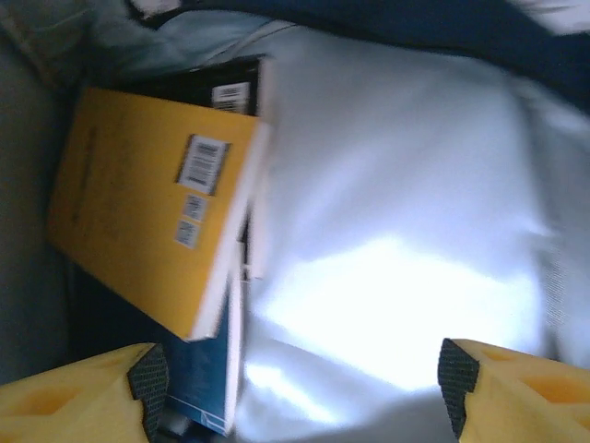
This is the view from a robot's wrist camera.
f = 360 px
**keeping the gripper still, which horizontal direction in the frame should the blue book located at (198, 368) go to line up with it? Answer in JSON.**
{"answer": "right"}

**If we want the gripper closer to the yellow book located at (147, 213), do we nudge it right or left? Answer in JSON.**
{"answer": "left"}

**Does the yellow book located at (147, 213) need to move down or up in the image so that it reaches the blue book located at (198, 368)? Answer in JSON.**
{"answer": "down"}

**gripper goes 2.2 inches forward, fingertips past the blue book located at (198, 368)? Answer in JSON.**
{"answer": false}

